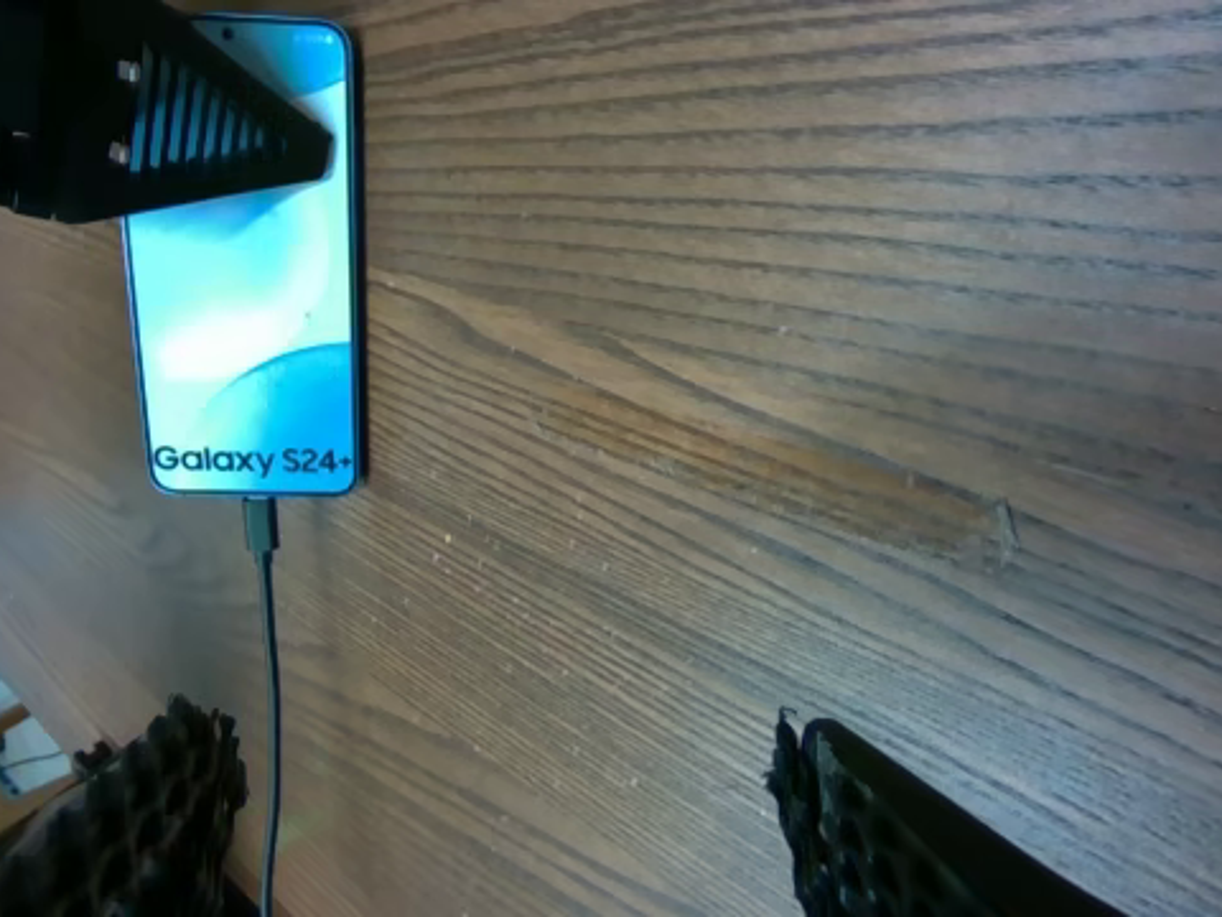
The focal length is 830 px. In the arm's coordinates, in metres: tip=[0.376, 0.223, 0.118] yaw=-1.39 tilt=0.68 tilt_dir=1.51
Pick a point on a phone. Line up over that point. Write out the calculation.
Phone: at (245, 258)
Spot straight below the gripper: (864, 491)
Error right in the picture ≈ -0.199 m
Error up in the picture ≈ 0.047 m
Picture right, in the arm's axes = (cos(yaw), sin(yaw)) = (cos(-1.39), sin(-1.39)) = (0.180, -0.984)
Picture up, in the arm's axes = (-sin(yaw), cos(yaw)) = (0.984, 0.180)
Move = error right × picture right + error up × picture up = -0.199 × (0.180, -0.984) + 0.047 × (0.984, 0.180) = (0.010, 0.204) m
Target = tip + move = (0.376, 0.223) + (0.010, 0.204) = (0.386, 0.427) m
Length of the move = √(0.010² + 0.204²) = 0.204 m
Lined up before moving (within 0.02 m)? 0.204 ≥ 0.02, so no
